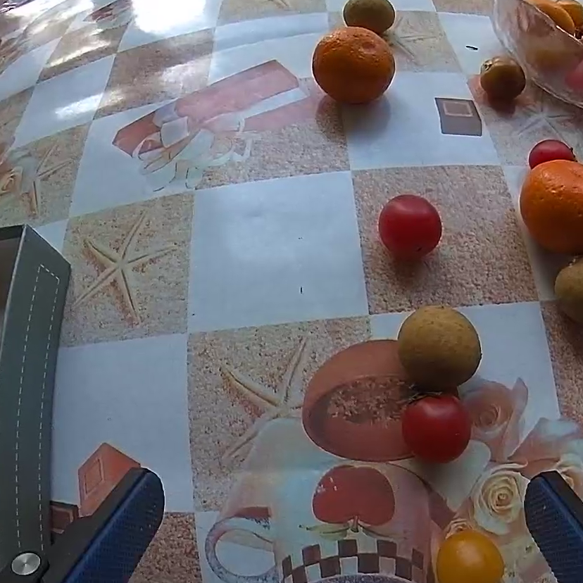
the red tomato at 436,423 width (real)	0.021 m
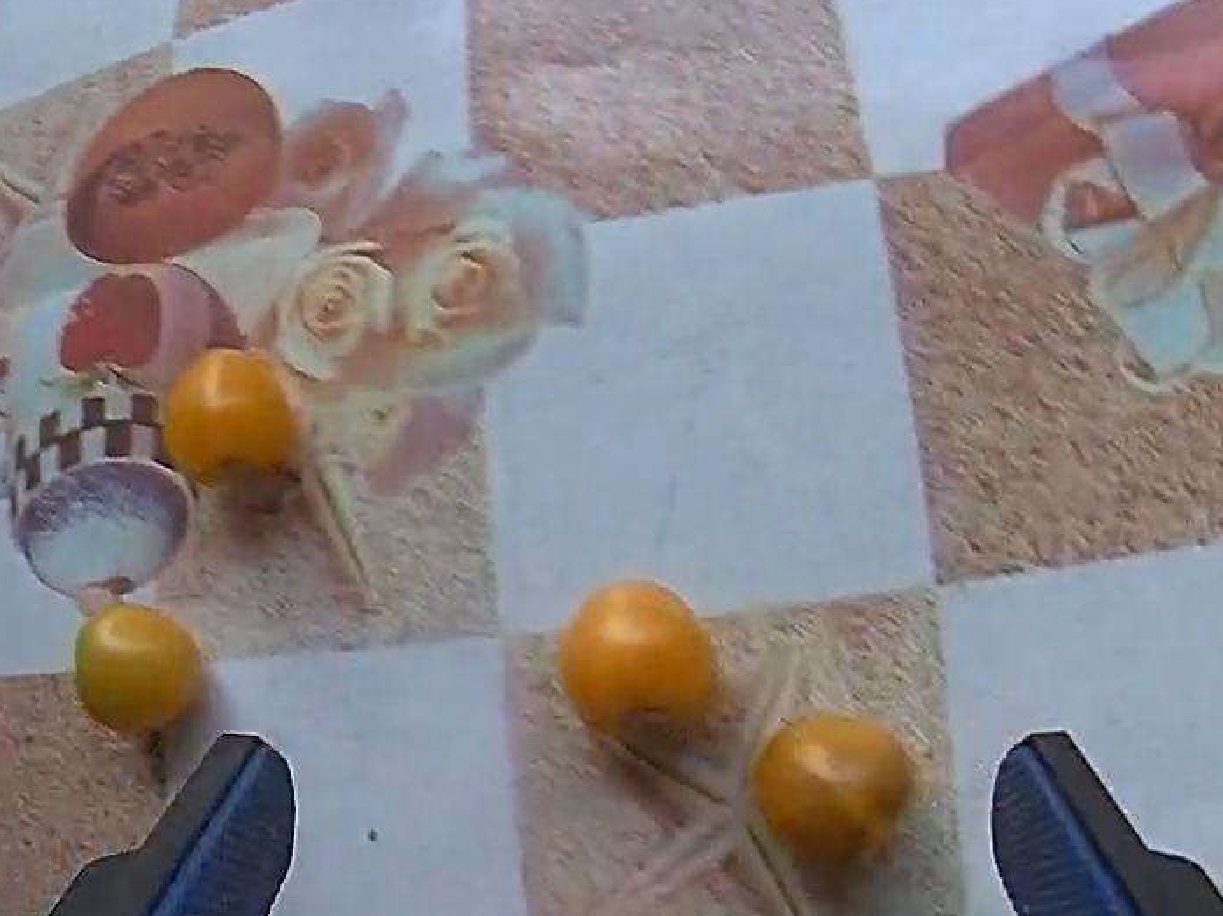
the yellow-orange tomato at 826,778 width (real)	0.021 m
